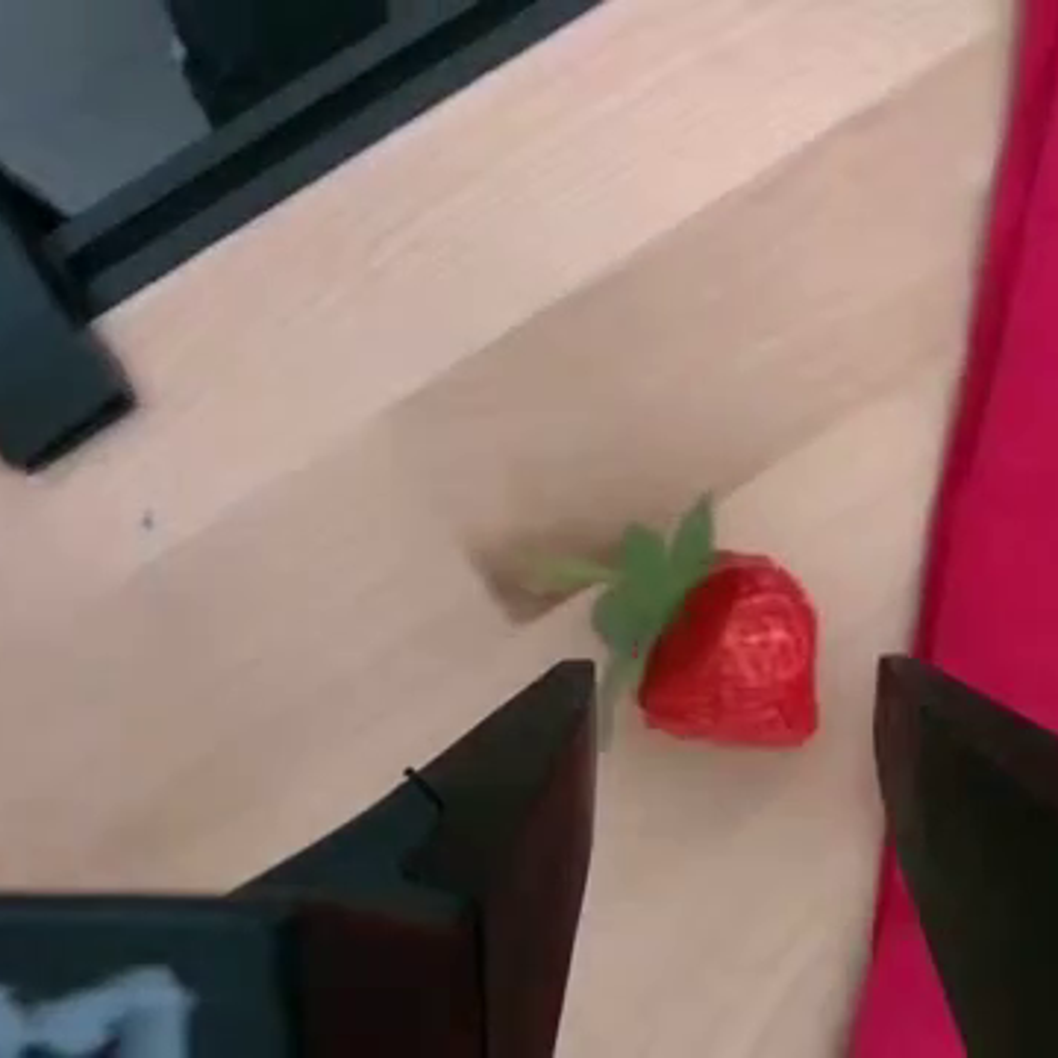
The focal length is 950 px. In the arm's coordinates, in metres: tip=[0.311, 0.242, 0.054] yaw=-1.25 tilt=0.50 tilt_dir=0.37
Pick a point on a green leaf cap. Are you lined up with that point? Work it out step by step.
Green leaf cap: at (636, 598)
Going straight down, the gripper lands at: (720, 690)
Error right in the picture ~ -0.012 m
Error up in the picture ~ 0.014 m
Picture right, in the arm's axes = (cos(yaw), sin(yaw)) = (cos(-1.25), sin(-1.25)) = (0.315, -0.949)
Picture up, in the arm's axes = (-sin(yaw), cos(yaw)) = (0.949, 0.315)
Move = error right * picture right + error up * picture up = -0.012 * (0.315, -0.949) + 0.014 * (0.949, 0.315) = (0.010, 0.016) m
Target = tip + move = (0.311, 0.242) + (0.010, 0.016) = (0.321, 0.258) m
Distance to move = sqrt(0.010**2 + 0.016**2) = 0.019 m
Lined up (within 0.02 m)? 0.019 < 0.02, so yes
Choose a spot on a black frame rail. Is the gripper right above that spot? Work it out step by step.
Black frame rail: at (257, 171)
Going straight down, the gripper lands at: (720, 690)
Error right in the picture ~ -0.083 m
Error up in the picture ~ 0.093 m
Picture right, in the arm's axes = (cos(yaw), sin(yaw)) = (cos(-1.25), sin(-1.25)) = (0.315, -0.949)
Picture up, in the arm's axes = (-sin(yaw), cos(yaw)) = (0.949, 0.315)
Move = error right * picture right + error up * picture up = -0.083 * (0.315, -0.949) + 0.093 * (0.949, 0.315) = (0.062, 0.108) m
Target = tip + move = (0.311, 0.242) + (0.062, 0.108) = (0.373, 0.350) m
Distance to move = sqrt(0.062**2 + 0.108**2) = 0.125 m
Lined up (within 0.02 m)? 0.125 >= 0.02, so no
